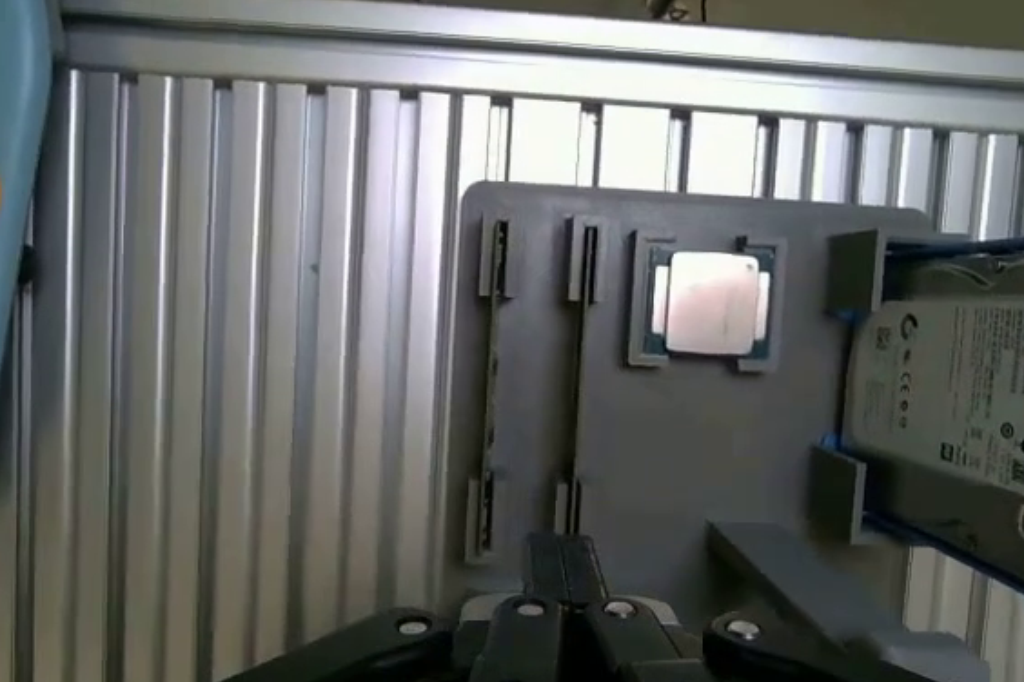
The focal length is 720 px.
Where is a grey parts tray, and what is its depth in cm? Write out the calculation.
Location: (687, 441)
Edge pixels: (453, 392), (837, 417)
Apparent size = √((837 - 453)² + (417 - 392)²) = 385 px
Physical size ≈ 17.2 cm
Distance from the camera = focal length × physical size / apparent size = 720 × 17.2 / 385 = 32.2 cm
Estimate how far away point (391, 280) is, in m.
0.316
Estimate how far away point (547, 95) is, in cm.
31.2
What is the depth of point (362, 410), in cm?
31.8
